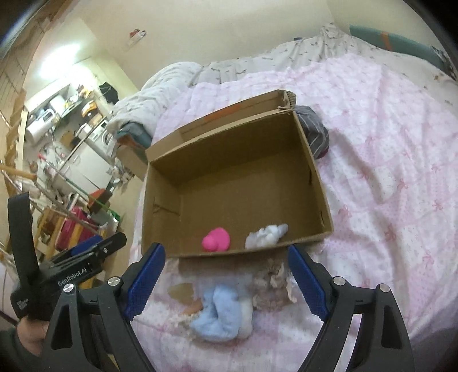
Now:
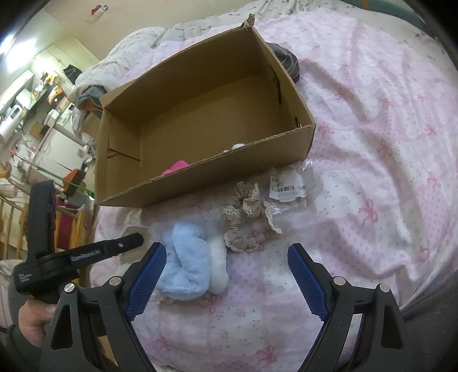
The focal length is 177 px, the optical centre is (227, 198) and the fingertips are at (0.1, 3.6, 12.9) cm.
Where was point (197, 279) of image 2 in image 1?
[230, 329]
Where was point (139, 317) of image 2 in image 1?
[169, 347]
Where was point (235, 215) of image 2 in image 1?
[264, 286]
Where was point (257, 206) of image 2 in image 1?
[281, 281]
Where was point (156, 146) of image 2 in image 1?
[197, 206]
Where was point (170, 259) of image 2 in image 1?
[207, 310]
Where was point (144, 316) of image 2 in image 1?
[174, 348]
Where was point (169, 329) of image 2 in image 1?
[195, 360]
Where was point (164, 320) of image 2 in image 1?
[193, 353]
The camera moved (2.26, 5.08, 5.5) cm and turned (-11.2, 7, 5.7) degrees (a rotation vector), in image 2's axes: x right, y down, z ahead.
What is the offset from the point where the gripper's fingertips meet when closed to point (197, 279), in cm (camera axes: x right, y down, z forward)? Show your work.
Match in image 1: (230, 329)
Lens distortion: too large to triangulate
Depth by eye ~ 15.1 cm
Right of the camera ~ -2.8 cm
Down from the camera ~ 7.5 cm
From the fingertips = (right, down, depth) - fingertips = (-2.8, 7.5, 15.1) - (0.1, 3.6, 12.9) = (-2.9, 3.9, 2.2) cm
Between the fingers? no
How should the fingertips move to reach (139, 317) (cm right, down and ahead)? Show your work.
Match in image 1: (169, 347)
Lens distortion: too large to triangulate
Depth by eye ~ 18.2 cm
Right of the camera ~ -12.2 cm
Down from the camera ~ 16.6 cm
From the fingertips = (right, down, depth) - fingertips = (-12.2, 16.6, 18.2) - (0.1, 3.6, 12.9) = (-12.3, 13.0, 5.3) cm
Between the fingers? no
